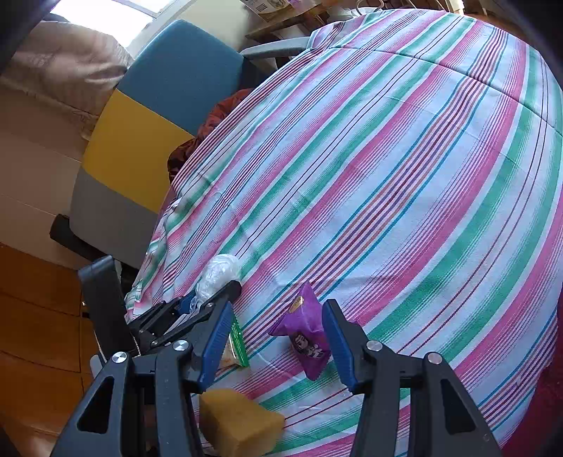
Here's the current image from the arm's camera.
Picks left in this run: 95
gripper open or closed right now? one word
Open

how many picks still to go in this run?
95 picks

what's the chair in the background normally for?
sitting on

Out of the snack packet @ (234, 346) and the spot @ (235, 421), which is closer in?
spot @ (235, 421)

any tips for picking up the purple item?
Grip it gently across the middle so you don't crush it.

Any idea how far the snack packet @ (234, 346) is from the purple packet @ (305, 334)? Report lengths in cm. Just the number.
9.4

